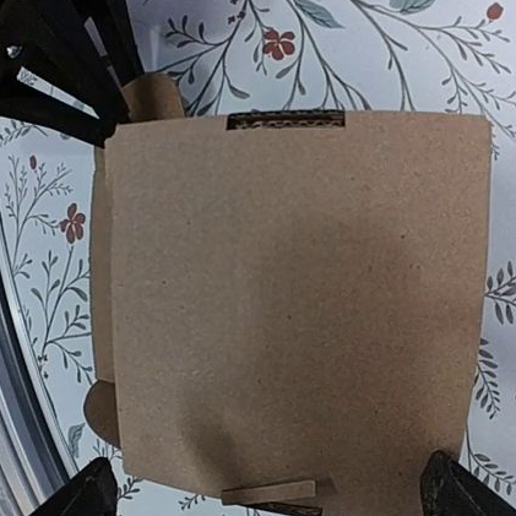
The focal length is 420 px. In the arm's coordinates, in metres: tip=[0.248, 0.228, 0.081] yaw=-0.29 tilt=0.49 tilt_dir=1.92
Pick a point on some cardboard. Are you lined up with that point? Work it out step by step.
Cardboard: at (288, 261)
Spot straight below the gripper: (281, 460)
Offset right in the image ≈ 0.002 m
Offset up in the image ≈ 0.053 m
Image right, in the arm's axes = (cos(yaw), sin(yaw)) = (cos(-0.29), sin(-0.29)) = (0.958, -0.286)
Image up, in the arm's axes = (-sin(yaw), cos(yaw)) = (0.286, 0.958)
Move = offset right · image right + offset up · image up = 0.002 · (0.958, -0.286) + 0.053 · (0.286, 0.958) = (0.017, 0.050) m
Goal = tip + move = (0.248, 0.228) + (0.017, 0.050) = (0.265, 0.278) m
Distance to move = √(0.017² + 0.050²) = 0.053 m
Lined up (within 0.02 m)? 0.053 ≥ 0.02, so no
